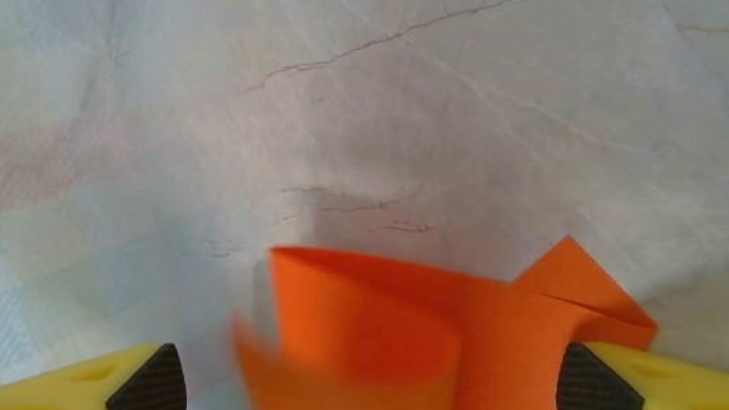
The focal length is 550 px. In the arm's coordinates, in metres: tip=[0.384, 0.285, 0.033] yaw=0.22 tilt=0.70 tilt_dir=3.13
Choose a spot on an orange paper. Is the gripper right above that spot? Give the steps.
Orange paper: pixel (409, 385)
Going straight down, the gripper lands at: (439, 316)
Offset right in the image ~ -0.007 m
Offset up in the image ~ -0.020 m
Image right, in the arm's axes = (cos(yaw), sin(yaw)) = (cos(0.22), sin(0.22)) = (0.976, 0.218)
Image up, in the arm's axes = (-sin(yaw), cos(yaw)) = (-0.218, 0.976)
Move = offset right * image right + offset up * image up = -0.007 * (0.976, 0.218) + (-0.020) * (-0.218, 0.976) = (-0.002, -0.021) m
New position = tip + move = (0.384, 0.285) + (-0.002, -0.021) = (0.382, 0.264) m
Distance to move = sqrt((-0.002)**2 + (-0.021)**2) = 0.021 m
Lined up (within 0.02 m)? 0.021 >= 0.02, so no
